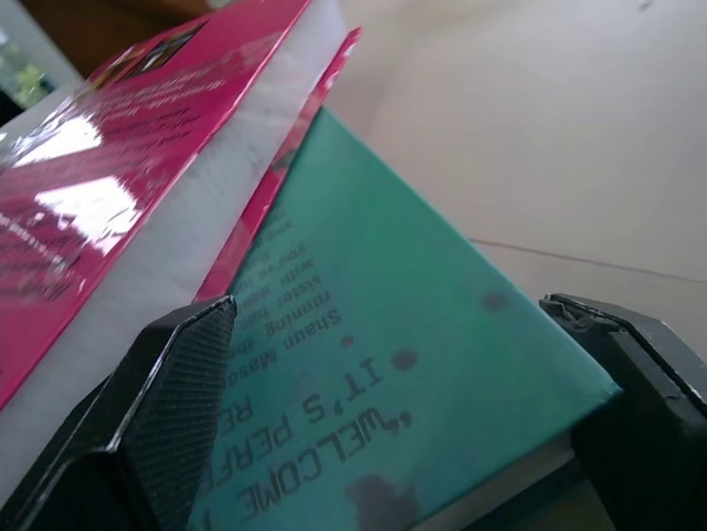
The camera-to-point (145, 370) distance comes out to 0.065 meters.
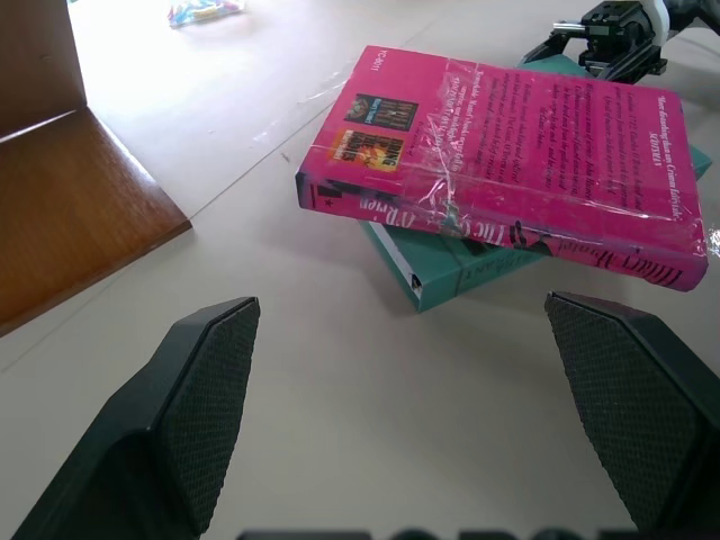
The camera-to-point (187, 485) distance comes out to 0.064 meters.
